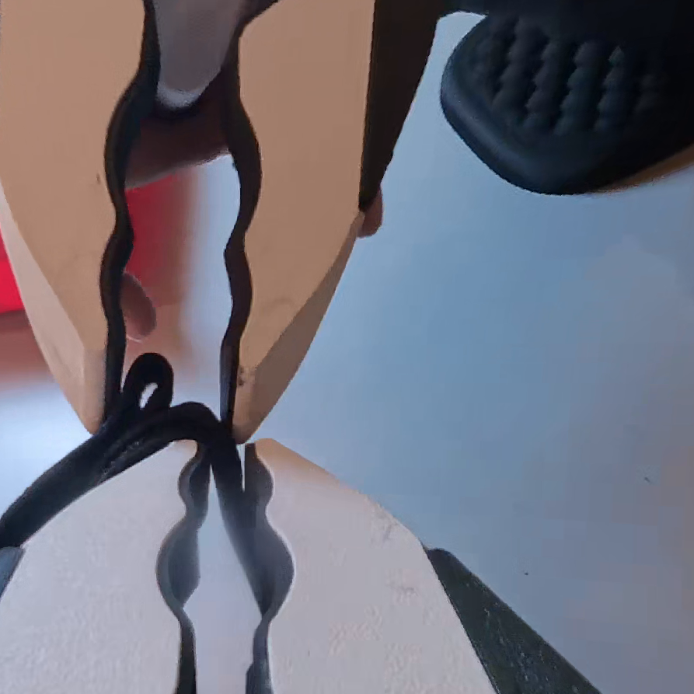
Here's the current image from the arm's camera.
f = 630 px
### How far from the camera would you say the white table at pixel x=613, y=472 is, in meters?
0.282

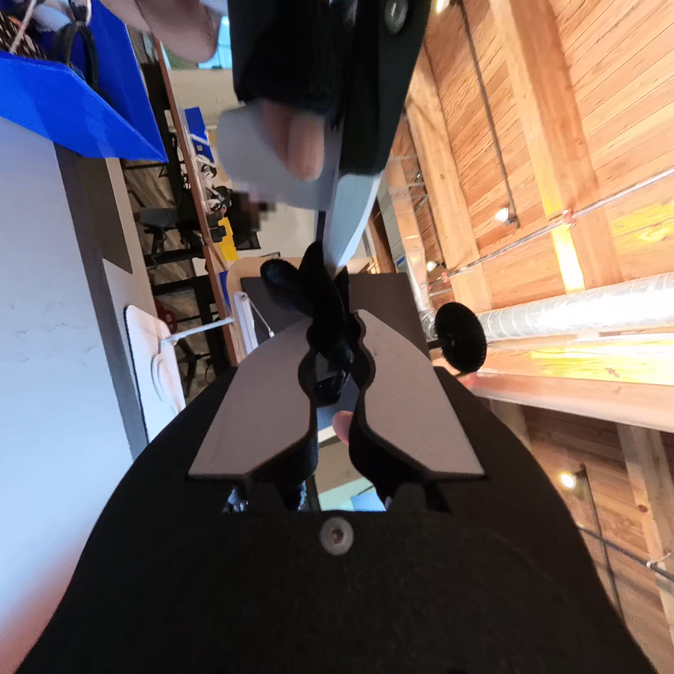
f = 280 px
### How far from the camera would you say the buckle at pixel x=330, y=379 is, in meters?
0.139

